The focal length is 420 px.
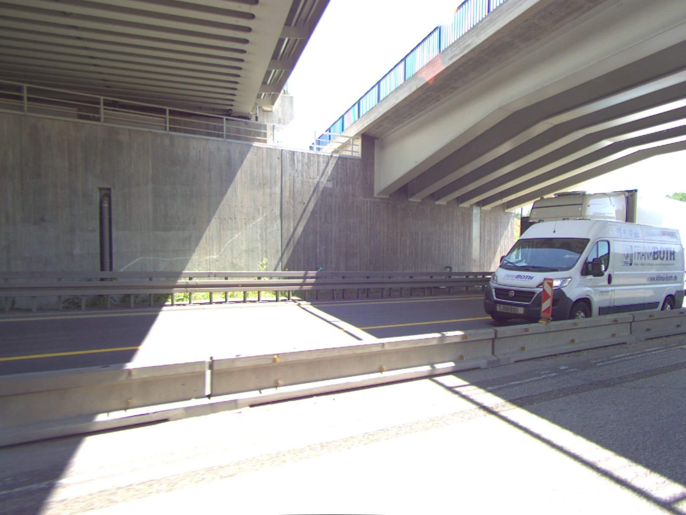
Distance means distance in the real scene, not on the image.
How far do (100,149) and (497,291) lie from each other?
13.6 meters

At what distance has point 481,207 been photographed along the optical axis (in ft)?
83.6

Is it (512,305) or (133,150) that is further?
(133,150)

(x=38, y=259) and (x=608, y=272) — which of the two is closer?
(x=608, y=272)

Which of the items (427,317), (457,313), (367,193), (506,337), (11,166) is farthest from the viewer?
(367,193)

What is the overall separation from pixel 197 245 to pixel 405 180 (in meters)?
11.1

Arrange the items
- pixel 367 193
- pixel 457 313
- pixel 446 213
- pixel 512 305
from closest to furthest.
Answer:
pixel 512 305
pixel 457 313
pixel 367 193
pixel 446 213

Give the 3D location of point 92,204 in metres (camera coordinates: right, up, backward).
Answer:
(-8.72, 1.78, -14.52)

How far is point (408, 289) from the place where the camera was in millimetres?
15729

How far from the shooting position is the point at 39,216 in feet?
44.8

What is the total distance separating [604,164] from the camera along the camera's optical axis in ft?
66.4

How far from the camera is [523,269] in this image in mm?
9421

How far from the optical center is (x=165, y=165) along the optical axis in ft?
51.7

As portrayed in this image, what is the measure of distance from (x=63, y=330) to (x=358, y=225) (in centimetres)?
1480

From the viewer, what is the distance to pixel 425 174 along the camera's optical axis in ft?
68.8

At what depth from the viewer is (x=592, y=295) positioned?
29.7 feet

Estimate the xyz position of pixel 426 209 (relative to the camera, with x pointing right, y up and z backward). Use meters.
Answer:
(4.54, 2.51, -23.03)

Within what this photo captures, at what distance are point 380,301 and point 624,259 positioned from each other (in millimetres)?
6293

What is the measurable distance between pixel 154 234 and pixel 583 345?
1409 centimetres

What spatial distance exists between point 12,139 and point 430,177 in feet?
53.9

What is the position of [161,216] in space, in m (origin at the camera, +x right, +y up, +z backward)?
(-6.81, 1.46, -15.72)

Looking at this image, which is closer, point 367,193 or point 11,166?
point 11,166

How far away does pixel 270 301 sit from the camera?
38.8 ft
